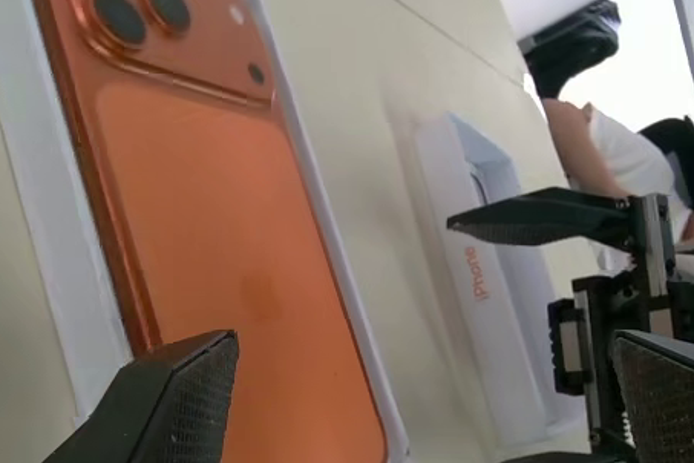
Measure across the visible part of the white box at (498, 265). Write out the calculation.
Physical size ~ 17.9 cm
Edges: (459, 118), (544, 438)
Size in pixels = sqrt((544 - 459)**2 + (438 - 118)**2) = 331 px
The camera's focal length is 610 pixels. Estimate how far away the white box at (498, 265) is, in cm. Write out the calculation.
Distance from the camera = focal length * physical size / size in pixels = 610 * 17.9 / 331 = 33.0 cm
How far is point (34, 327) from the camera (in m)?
0.121
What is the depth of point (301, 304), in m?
0.163
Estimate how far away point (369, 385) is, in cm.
17.8
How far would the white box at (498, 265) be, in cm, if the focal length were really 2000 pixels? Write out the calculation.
Distance from the camera = focal length * physical size / size in pixels = 2000 * 17.9 / 331 = 108.2 cm
